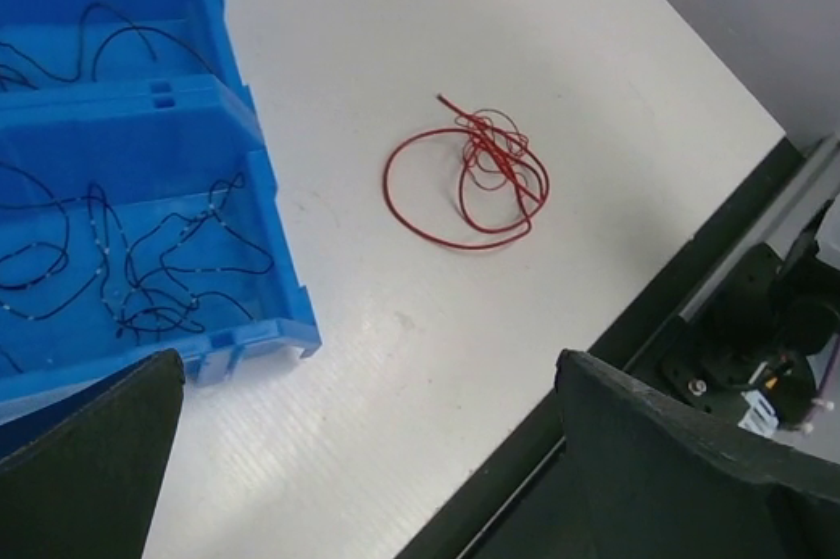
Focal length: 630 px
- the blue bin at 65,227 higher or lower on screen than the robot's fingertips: higher
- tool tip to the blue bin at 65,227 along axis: 21.4 cm
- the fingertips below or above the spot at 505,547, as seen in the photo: above
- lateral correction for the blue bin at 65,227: left by 20.4 cm
